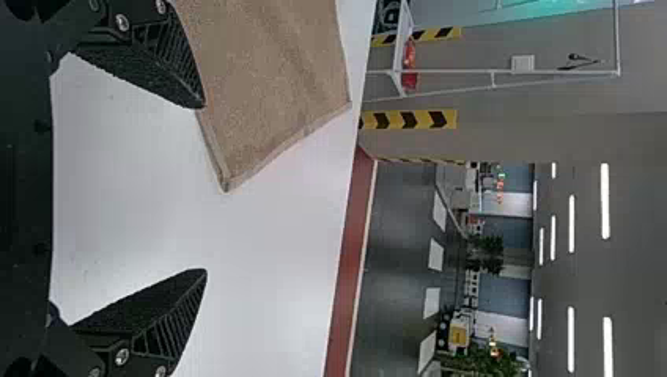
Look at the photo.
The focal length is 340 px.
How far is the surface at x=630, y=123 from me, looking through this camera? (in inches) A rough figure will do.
Approx. 73 inches

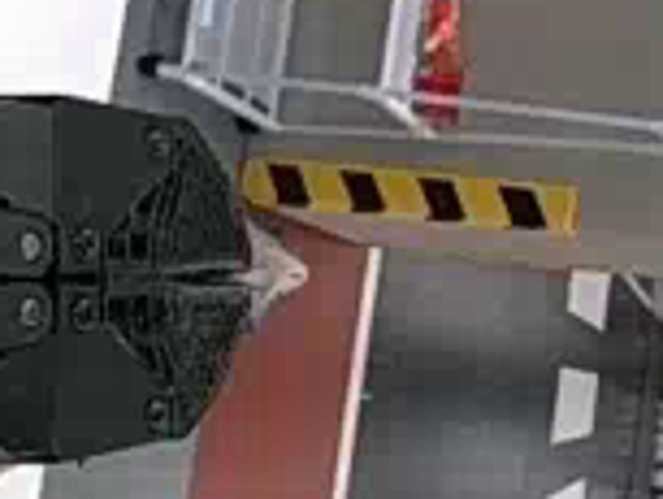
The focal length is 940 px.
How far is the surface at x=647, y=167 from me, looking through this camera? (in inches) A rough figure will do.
Approx. 76 inches

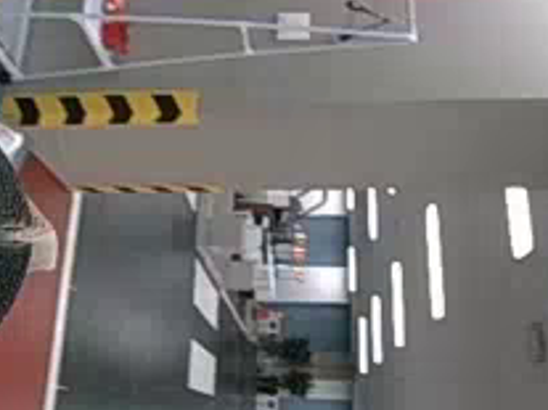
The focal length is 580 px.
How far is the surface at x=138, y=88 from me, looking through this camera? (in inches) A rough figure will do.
Approx. 87 inches

